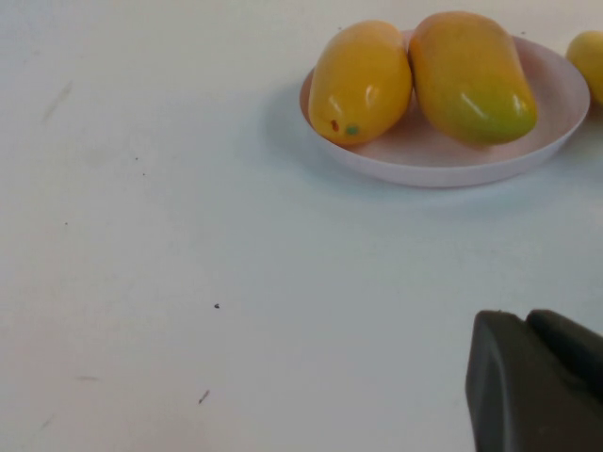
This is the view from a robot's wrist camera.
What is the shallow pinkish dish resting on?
A pale, marked tabletop
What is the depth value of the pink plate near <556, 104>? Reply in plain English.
Approximately 14.9 inches.
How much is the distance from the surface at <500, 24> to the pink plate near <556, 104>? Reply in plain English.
I'd say 6.0 inches.
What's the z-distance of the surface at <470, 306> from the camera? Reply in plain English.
About 10.6 inches from the camera.
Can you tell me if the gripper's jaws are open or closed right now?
I can't tell for sure, since only a dark part of the gripper shows at the lower right corner.
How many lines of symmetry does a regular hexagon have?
A regular hexagon has six lines of symmetry.
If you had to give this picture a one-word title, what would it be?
Fruit
